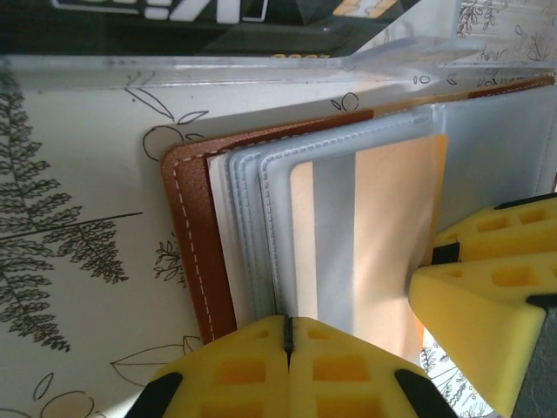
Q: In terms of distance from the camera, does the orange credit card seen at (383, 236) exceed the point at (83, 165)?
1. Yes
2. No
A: 1
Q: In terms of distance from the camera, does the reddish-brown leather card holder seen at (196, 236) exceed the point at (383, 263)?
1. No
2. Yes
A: 1
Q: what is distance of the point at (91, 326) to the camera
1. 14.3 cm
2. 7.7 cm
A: 2
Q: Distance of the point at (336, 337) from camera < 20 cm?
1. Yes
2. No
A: 1
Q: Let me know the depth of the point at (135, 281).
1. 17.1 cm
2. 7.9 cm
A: 2
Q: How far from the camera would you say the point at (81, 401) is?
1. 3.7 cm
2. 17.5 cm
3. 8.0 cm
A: 3
